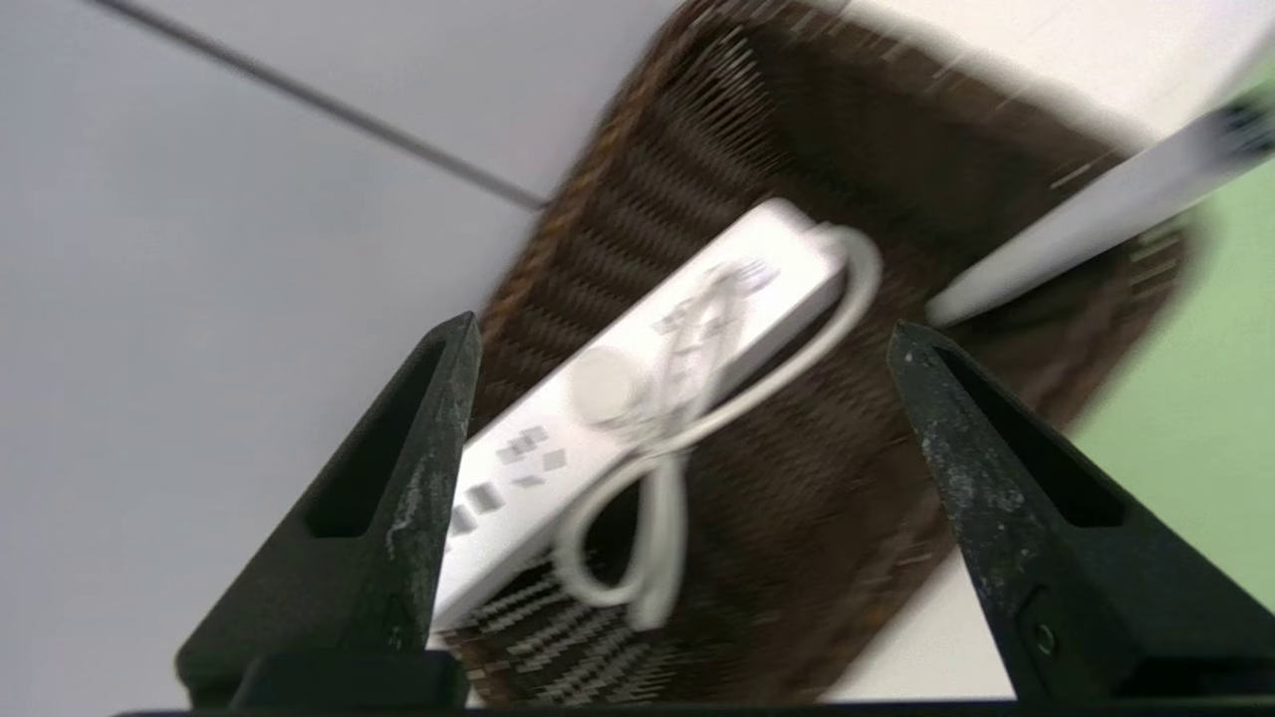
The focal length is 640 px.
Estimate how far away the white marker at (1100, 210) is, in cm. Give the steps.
Physical size ≈ 1.7 cm
Edges: (1086, 186), (1119, 243)
Size in pixels = √((1119 − 1086)² + (243 − 186)²) = 66 px
Distance = focal length × physical size ÷ size in pixels = 640 × 1.7 ÷ 66 = 16.5 cm
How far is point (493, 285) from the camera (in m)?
0.289
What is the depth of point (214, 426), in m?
0.242
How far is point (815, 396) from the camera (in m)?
0.306
